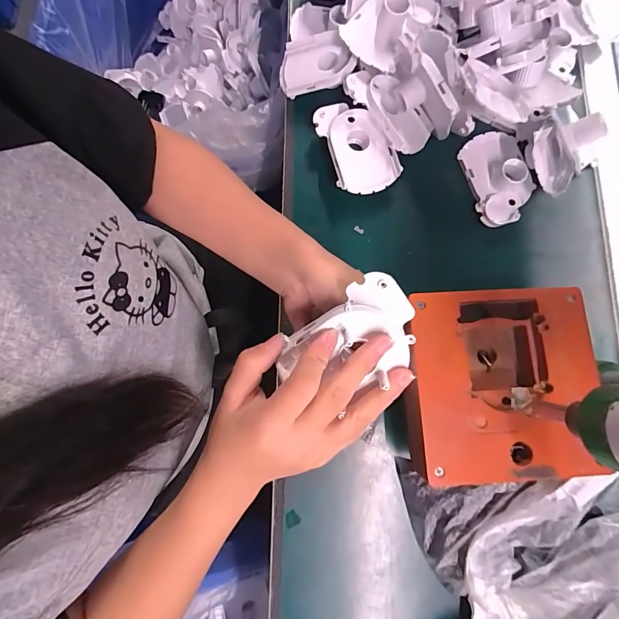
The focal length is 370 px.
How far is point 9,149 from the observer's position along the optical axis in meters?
0.200

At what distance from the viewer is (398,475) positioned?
36.2 cm

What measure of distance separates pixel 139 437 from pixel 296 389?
4.86 inches

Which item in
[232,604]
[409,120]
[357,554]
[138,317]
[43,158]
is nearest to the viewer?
[43,158]

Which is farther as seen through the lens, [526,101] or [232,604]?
[232,604]

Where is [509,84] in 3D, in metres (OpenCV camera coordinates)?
(0.208, -0.234, 0.374)

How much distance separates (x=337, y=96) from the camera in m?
0.387

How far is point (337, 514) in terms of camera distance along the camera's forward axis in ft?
1.187

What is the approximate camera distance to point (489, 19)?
0.354m

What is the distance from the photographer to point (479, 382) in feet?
1.100

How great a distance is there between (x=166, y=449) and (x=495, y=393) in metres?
0.267

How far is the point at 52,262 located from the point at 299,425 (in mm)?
180

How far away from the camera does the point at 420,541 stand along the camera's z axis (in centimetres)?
35.5

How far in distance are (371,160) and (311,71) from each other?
0.406ft

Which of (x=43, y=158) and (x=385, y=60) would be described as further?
(x=385, y=60)

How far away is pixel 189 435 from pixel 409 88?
0.396m

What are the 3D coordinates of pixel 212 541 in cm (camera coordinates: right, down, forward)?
(-7.2, 17.1, 28.9)

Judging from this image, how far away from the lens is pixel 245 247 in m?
0.310

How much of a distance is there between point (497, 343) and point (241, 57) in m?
0.656

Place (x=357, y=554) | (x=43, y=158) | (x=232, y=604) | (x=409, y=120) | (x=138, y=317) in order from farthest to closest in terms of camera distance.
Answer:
(x=232, y=604) > (x=409, y=120) > (x=357, y=554) > (x=138, y=317) > (x=43, y=158)

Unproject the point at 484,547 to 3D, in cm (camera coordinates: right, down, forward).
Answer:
(14.3, 19.4, 32.2)

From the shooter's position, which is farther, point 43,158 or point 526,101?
point 526,101

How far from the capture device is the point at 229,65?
0.645 m
